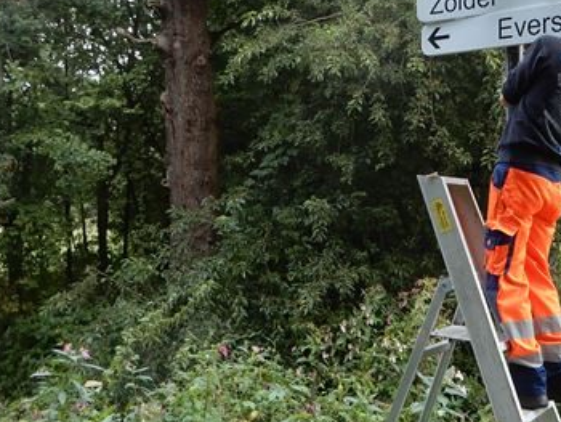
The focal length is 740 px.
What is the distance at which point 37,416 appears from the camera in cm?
452

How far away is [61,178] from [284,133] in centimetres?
481

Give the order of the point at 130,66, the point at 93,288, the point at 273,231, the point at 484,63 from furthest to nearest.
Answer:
the point at 130,66, the point at 93,288, the point at 273,231, the point at 484,63

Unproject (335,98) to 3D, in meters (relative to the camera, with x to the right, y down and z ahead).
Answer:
(0.64, -1.29, 8.34)

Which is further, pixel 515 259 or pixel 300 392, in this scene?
pixel 300 392

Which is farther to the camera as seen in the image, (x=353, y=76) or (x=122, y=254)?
(x=122, y=254)

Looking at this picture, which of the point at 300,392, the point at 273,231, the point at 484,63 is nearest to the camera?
the point at 300,392

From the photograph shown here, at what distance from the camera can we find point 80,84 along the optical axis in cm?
1188

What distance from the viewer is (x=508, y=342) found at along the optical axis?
247 cm

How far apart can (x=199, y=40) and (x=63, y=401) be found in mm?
7062

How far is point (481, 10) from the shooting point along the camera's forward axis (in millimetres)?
2599

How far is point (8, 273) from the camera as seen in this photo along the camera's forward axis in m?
13.8

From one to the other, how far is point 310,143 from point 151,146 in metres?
6.22

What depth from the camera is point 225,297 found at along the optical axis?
340 inches

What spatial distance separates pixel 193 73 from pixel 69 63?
122 inches

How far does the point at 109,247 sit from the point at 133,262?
227 inches

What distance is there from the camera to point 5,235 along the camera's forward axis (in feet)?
42.4

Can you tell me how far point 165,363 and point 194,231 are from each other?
193cm

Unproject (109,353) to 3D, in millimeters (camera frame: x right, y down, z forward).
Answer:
(-1868, 1548, 8814)

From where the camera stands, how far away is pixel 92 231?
50.7 feet

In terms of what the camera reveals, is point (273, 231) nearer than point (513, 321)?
No

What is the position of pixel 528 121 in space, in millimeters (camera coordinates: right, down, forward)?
(873, -314, 2508)

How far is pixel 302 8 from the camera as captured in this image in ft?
29.7
